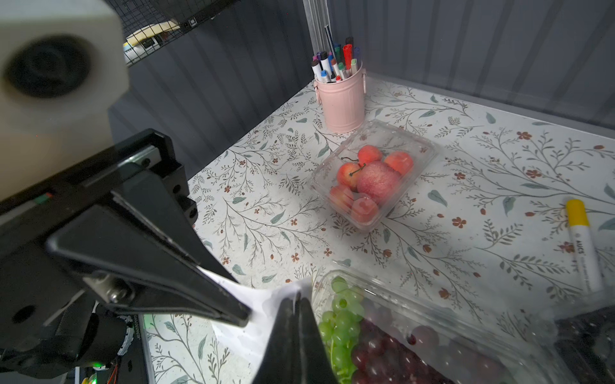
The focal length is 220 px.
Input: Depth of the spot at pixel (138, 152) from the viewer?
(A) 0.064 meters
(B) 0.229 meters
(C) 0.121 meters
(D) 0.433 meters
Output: (C)
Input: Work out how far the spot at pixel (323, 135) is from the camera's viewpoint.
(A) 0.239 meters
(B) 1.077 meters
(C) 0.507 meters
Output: (C)
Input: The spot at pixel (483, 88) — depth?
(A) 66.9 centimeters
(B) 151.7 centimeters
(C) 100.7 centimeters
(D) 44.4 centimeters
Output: (D)
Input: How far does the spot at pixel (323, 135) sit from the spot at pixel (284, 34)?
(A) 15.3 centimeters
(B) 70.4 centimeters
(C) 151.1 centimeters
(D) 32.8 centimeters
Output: (D)
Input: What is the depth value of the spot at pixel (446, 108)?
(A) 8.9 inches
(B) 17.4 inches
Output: (B)
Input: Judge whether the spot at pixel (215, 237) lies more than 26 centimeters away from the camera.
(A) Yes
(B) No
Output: (A)
